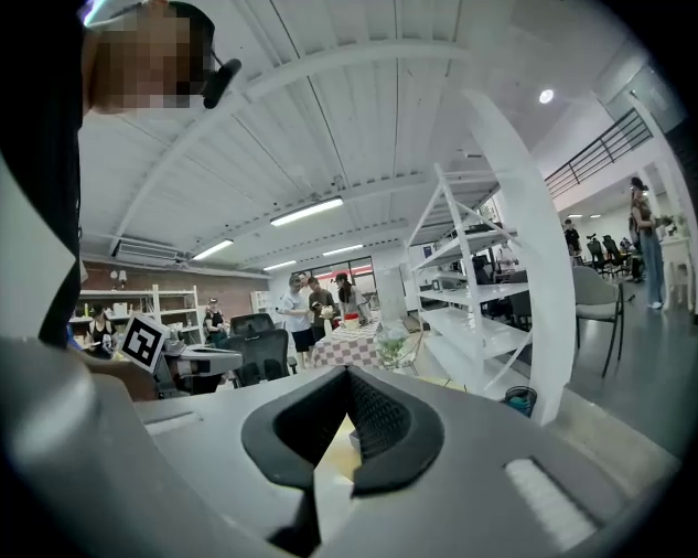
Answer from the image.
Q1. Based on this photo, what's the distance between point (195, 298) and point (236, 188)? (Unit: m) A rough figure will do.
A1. 2.9 meters

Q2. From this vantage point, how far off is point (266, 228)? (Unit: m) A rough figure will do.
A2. 3.0 meters

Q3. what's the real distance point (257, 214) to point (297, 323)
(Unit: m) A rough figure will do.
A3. 2.1 meters

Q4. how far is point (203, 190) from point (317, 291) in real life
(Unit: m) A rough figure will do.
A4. 2.2 meters

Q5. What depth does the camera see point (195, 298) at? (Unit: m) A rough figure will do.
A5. 3.0 meters

